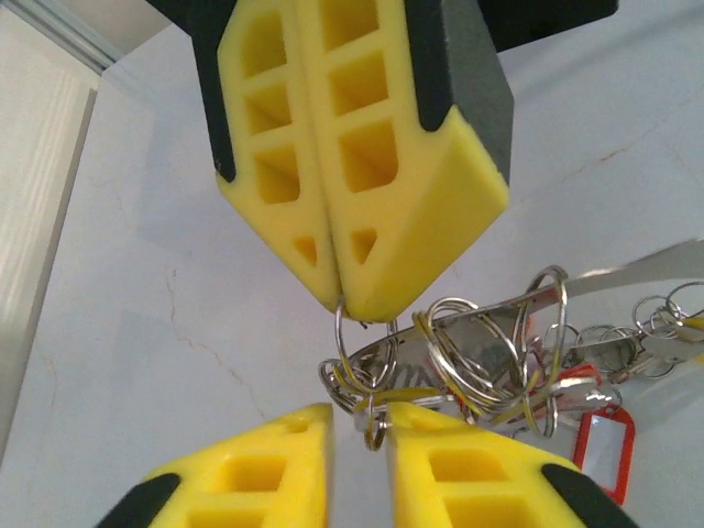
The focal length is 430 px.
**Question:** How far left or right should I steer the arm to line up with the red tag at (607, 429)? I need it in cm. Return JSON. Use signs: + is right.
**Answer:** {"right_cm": 11.7}

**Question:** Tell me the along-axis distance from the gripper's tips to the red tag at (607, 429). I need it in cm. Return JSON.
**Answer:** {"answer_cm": 7.8}

